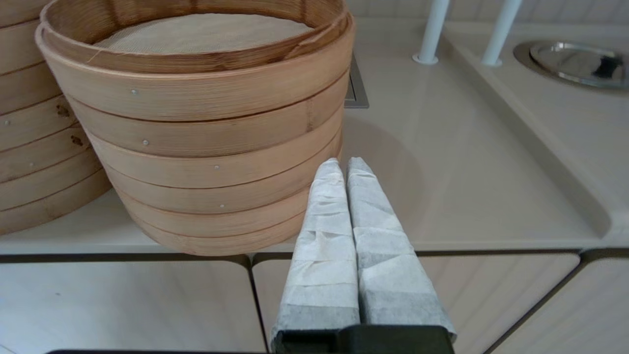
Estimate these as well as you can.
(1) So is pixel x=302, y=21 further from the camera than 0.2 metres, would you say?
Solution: Yes.
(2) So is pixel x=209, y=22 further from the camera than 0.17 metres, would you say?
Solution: Yes.
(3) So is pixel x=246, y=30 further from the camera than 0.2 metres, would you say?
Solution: Yes.
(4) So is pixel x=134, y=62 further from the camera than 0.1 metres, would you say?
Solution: Yes.
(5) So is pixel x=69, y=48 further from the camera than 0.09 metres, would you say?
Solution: Yes.
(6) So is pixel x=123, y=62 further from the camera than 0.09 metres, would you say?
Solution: Yes.
